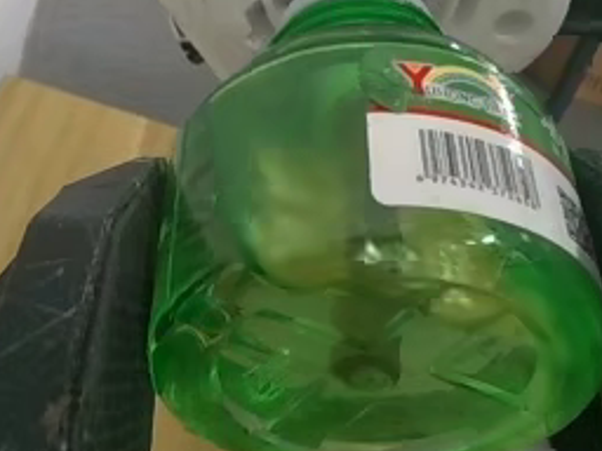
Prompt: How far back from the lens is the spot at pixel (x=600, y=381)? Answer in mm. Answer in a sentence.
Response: The spot at pixel (x=600, y=381) lies at roughly 85 mm from the camera.

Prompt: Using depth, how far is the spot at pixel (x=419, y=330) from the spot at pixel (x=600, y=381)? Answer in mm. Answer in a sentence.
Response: The direct distance between the spot at pixel (x=419, y=330) and the spot at pixel (x=600, y=381) works out to 19 mm.

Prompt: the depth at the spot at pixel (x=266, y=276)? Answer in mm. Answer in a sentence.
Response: Looking through the camera, the spot at pixel (x=266, y=276) is about 76 mm away.

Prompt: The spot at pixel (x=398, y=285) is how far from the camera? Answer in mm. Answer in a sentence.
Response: The spot at pixel (x=398, y=285) lies at roughly 74 mm from the camera.

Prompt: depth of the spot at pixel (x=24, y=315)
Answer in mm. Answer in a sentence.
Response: The distance from the camera to the spot at pixel (x=24, y=315) is 69 mm.

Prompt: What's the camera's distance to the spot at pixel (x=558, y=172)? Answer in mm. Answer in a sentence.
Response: The distance from the camera to the spot at pixel (x=558, y=172) is 86 mm.

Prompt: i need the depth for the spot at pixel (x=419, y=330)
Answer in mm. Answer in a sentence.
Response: From the viewpoint of this photo, the spot at pixel (x=419, y=330) is 79 mm away.

